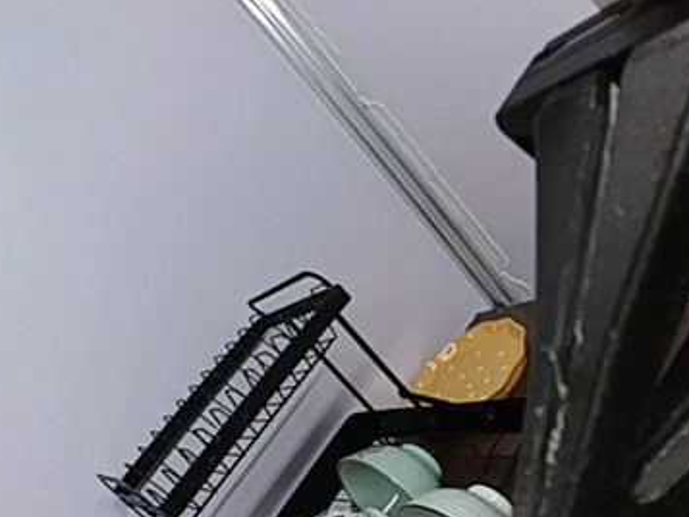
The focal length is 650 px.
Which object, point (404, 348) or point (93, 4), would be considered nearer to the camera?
point (93, 4)

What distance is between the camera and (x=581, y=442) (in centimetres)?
7.7

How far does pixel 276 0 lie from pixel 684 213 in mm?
885

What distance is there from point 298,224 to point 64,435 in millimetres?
390

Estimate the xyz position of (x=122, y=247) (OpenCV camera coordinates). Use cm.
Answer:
(-25.3, -1.7, 71.6)

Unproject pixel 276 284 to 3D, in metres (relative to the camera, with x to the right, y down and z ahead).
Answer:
(-0.084, 0.032, 0.807)

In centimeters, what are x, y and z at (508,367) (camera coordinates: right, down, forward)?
(19.3, 12.8, 74.1)

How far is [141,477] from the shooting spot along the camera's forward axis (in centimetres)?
64.8

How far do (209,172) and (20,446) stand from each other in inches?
15.27

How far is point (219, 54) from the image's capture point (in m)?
0.84

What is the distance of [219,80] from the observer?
2.732ft

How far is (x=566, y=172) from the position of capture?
9.7 centimetres

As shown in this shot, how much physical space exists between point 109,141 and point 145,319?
0.21m

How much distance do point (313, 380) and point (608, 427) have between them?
29.26 inches

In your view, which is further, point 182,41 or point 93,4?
point 182,41

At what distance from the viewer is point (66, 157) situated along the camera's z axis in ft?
2.31

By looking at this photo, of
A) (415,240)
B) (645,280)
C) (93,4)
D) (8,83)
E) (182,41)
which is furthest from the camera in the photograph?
(415,240)

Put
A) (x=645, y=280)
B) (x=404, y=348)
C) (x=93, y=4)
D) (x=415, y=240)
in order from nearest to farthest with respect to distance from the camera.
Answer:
(x=645, y=280) < (x=93, y=4) < (x=404, y=348) < (x=415, y=240)

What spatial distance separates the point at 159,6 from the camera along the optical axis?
80.9cm

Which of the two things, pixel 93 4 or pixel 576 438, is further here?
pixel 93 4

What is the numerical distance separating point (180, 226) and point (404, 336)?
13.39 inches

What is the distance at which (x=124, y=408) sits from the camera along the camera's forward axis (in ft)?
2.20

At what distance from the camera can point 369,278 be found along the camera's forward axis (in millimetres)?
882
